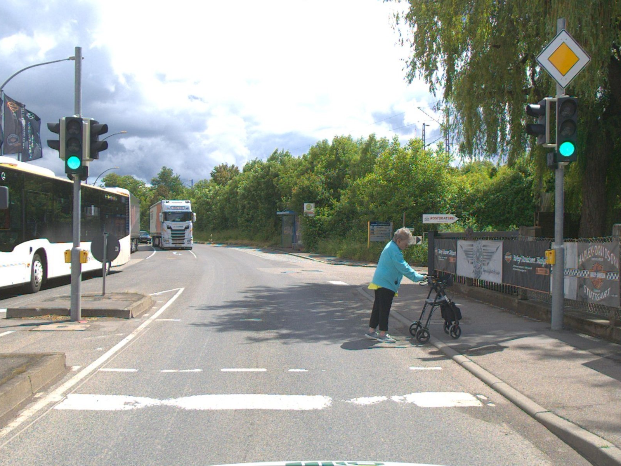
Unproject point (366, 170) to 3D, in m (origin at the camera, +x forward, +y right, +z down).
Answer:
(40.92, 3.63, -3.87)

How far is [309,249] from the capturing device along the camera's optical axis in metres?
45.5

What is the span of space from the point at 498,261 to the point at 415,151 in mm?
24427

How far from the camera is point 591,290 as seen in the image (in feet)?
28.9

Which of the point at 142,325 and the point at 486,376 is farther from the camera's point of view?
the point at 142,325

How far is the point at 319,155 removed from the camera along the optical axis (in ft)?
167

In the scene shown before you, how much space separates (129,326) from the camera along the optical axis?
983cm

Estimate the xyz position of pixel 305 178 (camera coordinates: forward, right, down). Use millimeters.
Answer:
(47468, -396, -3963)

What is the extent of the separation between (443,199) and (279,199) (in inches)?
1075

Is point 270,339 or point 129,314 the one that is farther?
point 129,314

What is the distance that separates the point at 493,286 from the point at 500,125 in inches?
250

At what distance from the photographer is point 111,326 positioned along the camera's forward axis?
31.8ft

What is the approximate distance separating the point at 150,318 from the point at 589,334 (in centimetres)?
685

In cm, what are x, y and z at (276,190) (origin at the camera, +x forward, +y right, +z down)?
(5672, -311, -365)

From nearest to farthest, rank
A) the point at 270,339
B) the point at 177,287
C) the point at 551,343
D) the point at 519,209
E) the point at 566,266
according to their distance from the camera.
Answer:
the point at 551,343 < the point at 270,339 < the point at 566,266 < the point at 177,287 < the point at 519,209

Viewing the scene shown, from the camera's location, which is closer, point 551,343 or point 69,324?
point 551,343

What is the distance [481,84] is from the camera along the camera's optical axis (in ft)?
57.0

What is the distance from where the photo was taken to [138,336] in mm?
8937

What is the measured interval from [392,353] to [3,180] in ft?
31.2

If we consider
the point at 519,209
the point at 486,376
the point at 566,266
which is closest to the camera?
the point at 486,376

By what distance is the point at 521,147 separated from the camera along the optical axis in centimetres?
1911

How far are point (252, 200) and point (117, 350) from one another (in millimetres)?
55542

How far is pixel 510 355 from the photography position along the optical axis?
24.1 feet
